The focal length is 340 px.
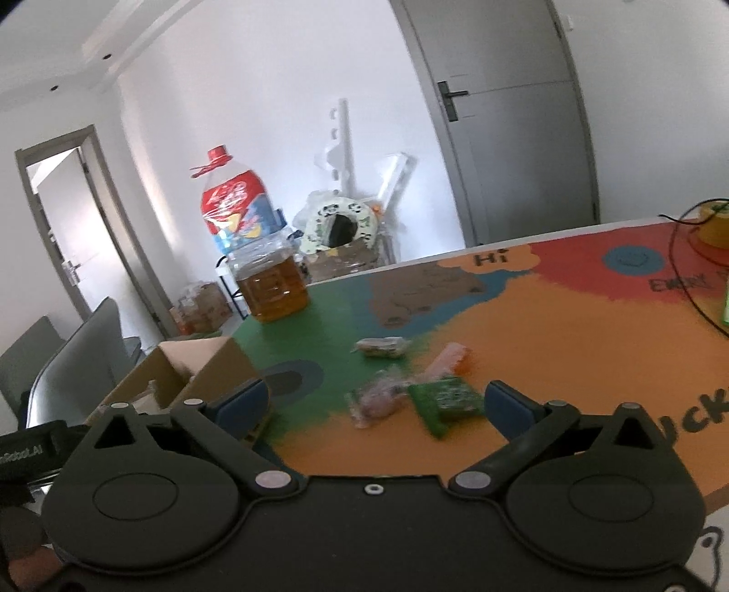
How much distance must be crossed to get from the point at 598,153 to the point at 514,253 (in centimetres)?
153.7

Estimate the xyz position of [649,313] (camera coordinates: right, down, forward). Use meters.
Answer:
(0.294, 0.013, 0.274)

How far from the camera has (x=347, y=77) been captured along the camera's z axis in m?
1.571

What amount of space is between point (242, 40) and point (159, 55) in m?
0.759

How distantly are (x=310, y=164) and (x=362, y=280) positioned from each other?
5.111ft

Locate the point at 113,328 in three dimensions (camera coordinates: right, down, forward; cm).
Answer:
(-52.2, 5.4, 53.3)

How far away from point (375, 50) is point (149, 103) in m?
1.714

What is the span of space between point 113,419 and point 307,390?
1.010ft

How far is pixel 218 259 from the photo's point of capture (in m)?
2.401

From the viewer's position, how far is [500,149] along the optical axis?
1.624m

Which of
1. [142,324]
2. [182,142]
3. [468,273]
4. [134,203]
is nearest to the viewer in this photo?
[468,273]

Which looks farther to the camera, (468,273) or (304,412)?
(468,273)

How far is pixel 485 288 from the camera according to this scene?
16.97 inches

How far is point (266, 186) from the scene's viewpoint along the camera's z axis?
2.003 m

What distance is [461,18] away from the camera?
1.273 m

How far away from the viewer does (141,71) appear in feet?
5.429

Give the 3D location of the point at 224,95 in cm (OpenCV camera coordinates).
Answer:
(-94.4, -129.9, 171.4)

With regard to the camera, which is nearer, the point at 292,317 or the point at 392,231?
the point at 292,317

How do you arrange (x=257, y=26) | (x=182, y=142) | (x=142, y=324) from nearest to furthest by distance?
(x=257, y=26) → (x=182, y=142) → (x=142, y=324)

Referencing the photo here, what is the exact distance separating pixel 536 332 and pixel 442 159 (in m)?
1.636

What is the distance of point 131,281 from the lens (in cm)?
237.4

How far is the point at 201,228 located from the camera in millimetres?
2284

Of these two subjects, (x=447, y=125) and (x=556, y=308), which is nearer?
(x=556, y=308)
